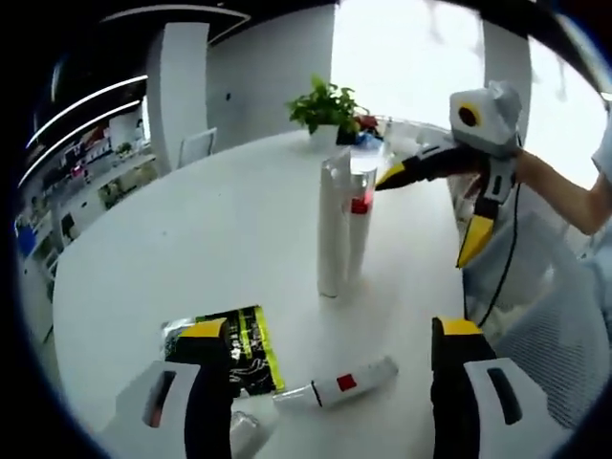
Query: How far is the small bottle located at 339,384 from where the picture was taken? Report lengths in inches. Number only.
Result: 5.7
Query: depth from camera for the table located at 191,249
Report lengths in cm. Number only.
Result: 32.8
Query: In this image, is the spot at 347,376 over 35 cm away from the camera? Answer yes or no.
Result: No
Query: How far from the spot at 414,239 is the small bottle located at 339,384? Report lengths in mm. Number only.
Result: 304
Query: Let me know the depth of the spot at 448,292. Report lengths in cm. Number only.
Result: 26.3
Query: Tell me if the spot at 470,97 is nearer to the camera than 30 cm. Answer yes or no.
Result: Yes
